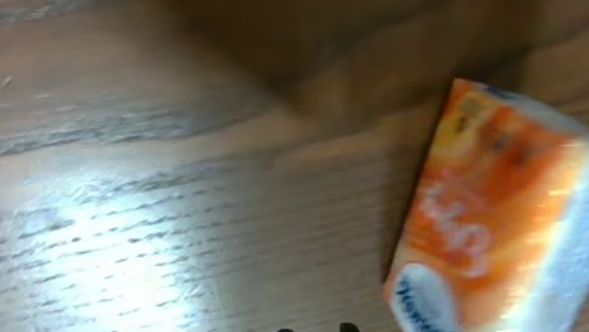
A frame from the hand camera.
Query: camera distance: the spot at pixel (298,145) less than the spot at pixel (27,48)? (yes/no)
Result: no
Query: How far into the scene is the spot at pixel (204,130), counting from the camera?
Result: approximately 13.2 centimeters
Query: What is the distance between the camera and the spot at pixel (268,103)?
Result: approximately 13.3 centimeters
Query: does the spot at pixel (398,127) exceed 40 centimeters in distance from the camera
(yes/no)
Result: no
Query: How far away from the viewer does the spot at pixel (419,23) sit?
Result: approximately 13.2 centimeters
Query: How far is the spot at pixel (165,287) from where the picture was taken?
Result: approximately 14.8 centimeters
